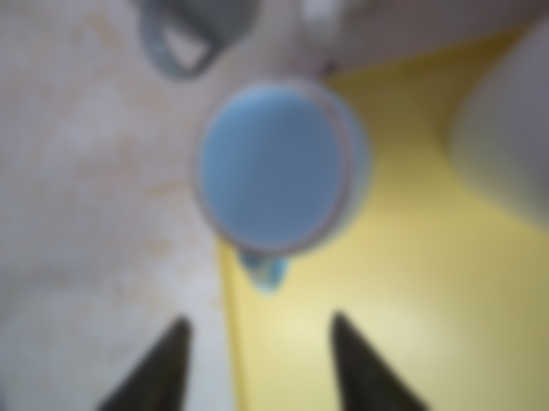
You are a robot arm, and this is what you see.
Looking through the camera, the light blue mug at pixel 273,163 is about 78 millimetres away.
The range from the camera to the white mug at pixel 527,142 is 74 millimetres.
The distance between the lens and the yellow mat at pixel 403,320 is 169 millimetres.
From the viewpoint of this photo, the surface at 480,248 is 152 millimetres away.
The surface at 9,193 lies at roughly 295 millimetres from the camera.
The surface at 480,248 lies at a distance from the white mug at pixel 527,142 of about 103 millimetres.
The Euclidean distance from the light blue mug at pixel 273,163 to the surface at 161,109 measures 186 millimetres.
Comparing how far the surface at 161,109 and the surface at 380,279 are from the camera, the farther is the surface at 161,109.
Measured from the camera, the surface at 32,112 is 265 millimetres away.
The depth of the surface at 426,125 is 152 millimetres.
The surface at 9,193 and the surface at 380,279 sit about 464 millimetres from each other.
